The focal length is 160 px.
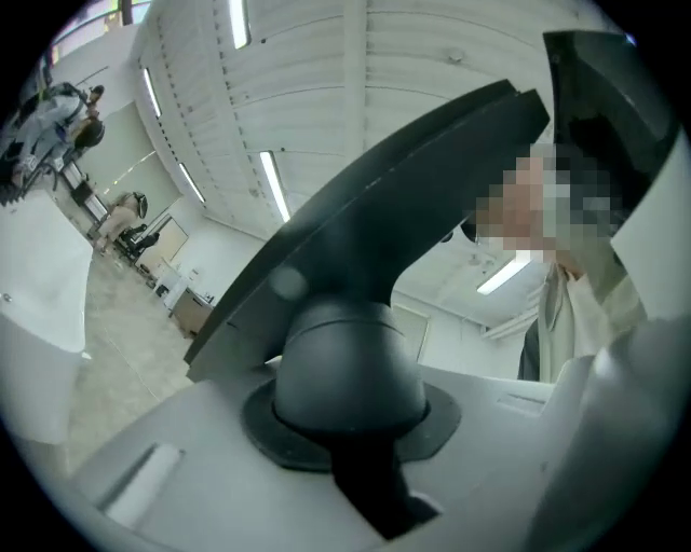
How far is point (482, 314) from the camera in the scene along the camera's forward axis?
2.551 meters

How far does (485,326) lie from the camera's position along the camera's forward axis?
9.035 feet

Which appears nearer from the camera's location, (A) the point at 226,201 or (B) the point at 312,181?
(B) the point at 312,181

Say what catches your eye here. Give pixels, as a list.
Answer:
- floor nozzle [367,205]

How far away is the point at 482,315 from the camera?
2.574 meters

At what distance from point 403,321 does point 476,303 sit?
1.402m

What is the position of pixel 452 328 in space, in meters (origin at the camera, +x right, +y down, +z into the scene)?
(2.196, 1.094, 2.841)

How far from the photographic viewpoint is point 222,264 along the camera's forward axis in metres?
3.271

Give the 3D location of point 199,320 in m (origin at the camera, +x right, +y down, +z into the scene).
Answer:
(-2.678, 0.863, 2.363)

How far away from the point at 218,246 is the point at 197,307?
5.785 feet

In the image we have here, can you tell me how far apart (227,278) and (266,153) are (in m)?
2.748

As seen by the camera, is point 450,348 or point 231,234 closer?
point 450,348

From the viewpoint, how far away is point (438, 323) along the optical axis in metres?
2.884

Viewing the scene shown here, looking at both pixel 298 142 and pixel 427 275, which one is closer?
pixel 298 142

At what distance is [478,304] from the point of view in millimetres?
2425

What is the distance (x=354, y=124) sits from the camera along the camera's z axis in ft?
4.189

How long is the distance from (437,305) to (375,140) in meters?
3.023

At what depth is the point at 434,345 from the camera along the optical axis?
268.2 centimetres
